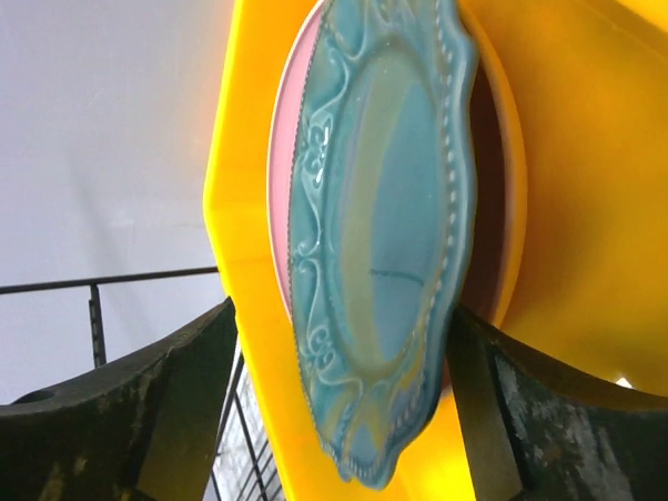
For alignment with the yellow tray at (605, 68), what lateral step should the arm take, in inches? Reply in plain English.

Laterally, the yellow tray at (605, 68) lies away from the gripper tips by 3.0 inches right.

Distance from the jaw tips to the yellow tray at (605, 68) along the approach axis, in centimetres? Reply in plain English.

Along the tool axis, the yellow tray at (605, 68) sits beyond the tool tip by 3.9 centimetres.

